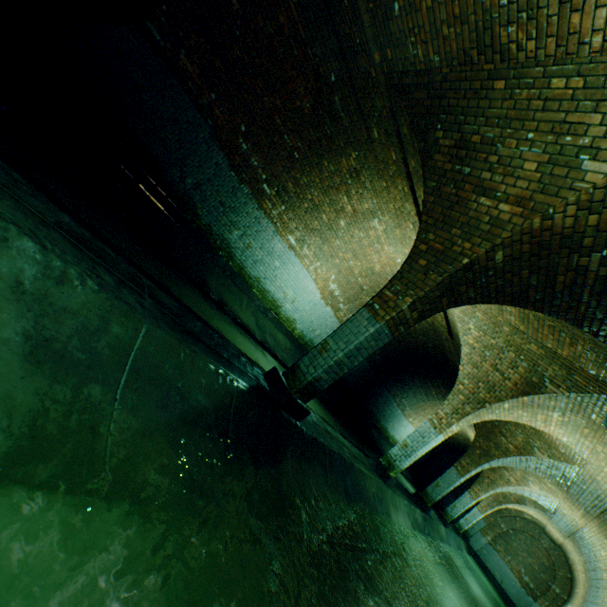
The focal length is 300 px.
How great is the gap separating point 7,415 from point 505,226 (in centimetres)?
461

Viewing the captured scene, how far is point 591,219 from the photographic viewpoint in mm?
3146

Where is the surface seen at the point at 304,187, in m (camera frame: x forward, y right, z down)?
(7.80, 0.04, -2.98)

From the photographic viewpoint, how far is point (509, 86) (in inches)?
129

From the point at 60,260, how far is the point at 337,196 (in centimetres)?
688

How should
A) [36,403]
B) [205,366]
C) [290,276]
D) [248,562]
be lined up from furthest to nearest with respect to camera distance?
[290,276] → [205,366] → [248,562] → [36,403]

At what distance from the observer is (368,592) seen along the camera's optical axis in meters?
3.87

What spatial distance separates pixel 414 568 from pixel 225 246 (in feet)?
28.3

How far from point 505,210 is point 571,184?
634 millimetres

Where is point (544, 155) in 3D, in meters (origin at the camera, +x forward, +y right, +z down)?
(3.19, 2.54, -1.56)

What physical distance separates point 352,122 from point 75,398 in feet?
21.6

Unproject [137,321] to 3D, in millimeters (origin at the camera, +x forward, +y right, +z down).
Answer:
(2484, -1355, 151)

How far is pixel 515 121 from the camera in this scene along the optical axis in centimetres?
336

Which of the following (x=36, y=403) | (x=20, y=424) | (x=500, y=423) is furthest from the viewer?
(x=500, y=423)

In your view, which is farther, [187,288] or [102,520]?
[187,288]

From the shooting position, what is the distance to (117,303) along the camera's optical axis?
2.36 m

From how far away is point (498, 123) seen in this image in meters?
3.53

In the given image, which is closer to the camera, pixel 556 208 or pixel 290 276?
pixel 556 208

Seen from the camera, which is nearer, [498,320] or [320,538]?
[320,538]

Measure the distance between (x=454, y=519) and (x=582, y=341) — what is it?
23356 mm

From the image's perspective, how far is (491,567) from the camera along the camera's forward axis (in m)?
19.6

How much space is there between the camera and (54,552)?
4.56ft

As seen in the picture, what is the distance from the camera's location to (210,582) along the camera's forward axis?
1982mm
